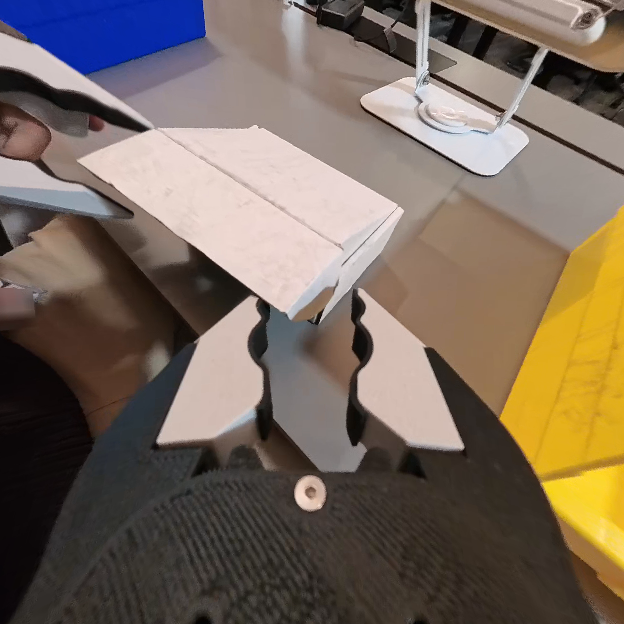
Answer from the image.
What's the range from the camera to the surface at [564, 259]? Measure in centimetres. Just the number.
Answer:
28.3
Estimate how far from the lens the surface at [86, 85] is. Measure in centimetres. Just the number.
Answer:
16.0
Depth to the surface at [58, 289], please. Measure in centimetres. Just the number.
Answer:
26.8
